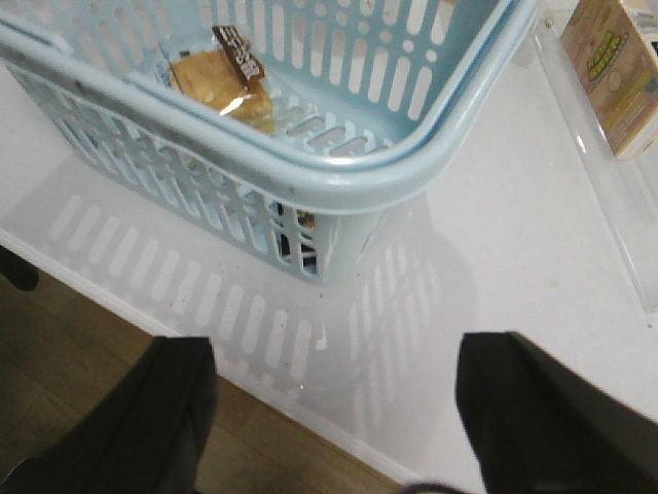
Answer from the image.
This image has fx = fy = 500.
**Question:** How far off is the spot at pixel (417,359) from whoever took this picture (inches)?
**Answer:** 14.1 in.

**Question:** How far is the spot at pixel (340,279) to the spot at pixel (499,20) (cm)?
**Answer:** 19.5 cm.

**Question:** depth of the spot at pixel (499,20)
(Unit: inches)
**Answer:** 10.1 in.

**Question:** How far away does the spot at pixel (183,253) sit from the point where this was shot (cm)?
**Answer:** 39.0 cm.

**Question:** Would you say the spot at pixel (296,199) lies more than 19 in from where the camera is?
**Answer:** No.

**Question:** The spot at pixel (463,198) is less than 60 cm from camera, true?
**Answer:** Yes.

